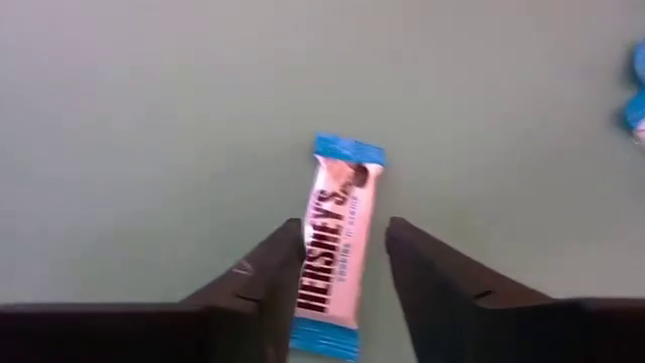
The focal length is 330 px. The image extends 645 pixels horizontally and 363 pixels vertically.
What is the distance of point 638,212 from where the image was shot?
0.588 ft

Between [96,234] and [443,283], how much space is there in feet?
0.478

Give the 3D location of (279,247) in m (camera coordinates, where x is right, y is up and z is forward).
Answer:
(-0.010, -0.016, 0.081)

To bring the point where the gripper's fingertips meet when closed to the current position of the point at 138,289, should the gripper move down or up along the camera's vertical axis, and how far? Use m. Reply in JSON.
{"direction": "down", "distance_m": 0.028}

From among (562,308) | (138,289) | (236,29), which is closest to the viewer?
(562,308)

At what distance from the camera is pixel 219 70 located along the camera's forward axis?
0.544 feet

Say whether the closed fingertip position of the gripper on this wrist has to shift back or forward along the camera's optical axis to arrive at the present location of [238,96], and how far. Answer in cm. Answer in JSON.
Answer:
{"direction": "forward", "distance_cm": 5.5}

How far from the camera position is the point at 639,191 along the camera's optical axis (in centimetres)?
18.1

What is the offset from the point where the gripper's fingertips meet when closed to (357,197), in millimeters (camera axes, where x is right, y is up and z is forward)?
(7, 11, 51)

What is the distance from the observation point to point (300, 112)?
0.545 ft

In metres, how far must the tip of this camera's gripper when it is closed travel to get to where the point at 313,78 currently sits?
0.097

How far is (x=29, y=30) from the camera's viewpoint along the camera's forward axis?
0.159m

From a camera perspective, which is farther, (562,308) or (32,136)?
(32,136)

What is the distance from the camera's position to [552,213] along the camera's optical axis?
0.174m

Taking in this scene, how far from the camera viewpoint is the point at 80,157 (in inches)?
5.84

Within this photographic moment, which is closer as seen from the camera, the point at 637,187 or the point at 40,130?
the point at 40,130

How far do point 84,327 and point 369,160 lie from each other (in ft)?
0.467

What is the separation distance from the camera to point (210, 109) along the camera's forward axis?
16.0 centimetres

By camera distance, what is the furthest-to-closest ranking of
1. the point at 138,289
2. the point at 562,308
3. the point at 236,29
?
the point at 236,29
the point at 138,289
the point at 562,308

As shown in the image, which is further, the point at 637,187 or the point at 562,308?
the point at 637,187

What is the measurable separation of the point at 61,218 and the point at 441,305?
15.9 cm

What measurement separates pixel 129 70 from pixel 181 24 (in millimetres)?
36

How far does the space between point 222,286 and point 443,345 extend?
0.162 ft

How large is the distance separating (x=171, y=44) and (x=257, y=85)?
0.158 ft

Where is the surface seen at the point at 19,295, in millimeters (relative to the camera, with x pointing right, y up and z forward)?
(-123, -47, 133)

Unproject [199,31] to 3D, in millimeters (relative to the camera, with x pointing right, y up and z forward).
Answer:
(-63, 78, 169)

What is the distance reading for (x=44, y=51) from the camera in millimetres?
157
